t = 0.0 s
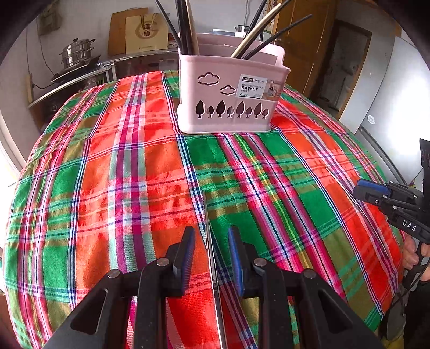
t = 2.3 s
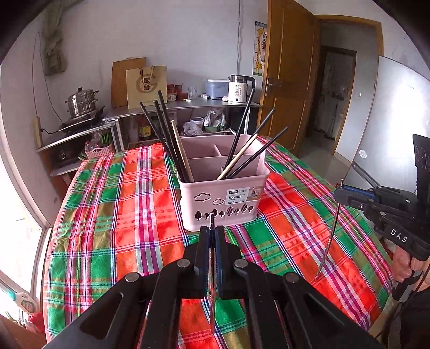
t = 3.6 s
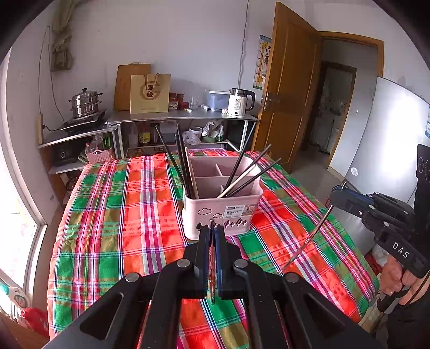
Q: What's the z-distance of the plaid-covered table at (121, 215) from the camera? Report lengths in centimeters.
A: 34.8 cm.
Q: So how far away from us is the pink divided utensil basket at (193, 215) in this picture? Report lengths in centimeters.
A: 29.3 cm.
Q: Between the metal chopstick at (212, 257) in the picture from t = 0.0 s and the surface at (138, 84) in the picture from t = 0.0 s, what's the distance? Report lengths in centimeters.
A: 43.5 cm.
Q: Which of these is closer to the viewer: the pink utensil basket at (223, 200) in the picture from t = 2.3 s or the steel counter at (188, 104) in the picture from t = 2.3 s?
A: The pink utensil basket.
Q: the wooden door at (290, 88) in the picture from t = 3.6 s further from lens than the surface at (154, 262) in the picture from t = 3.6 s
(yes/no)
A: Yes.
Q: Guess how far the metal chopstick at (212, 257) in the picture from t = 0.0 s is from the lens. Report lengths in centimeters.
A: 12.6 cm.
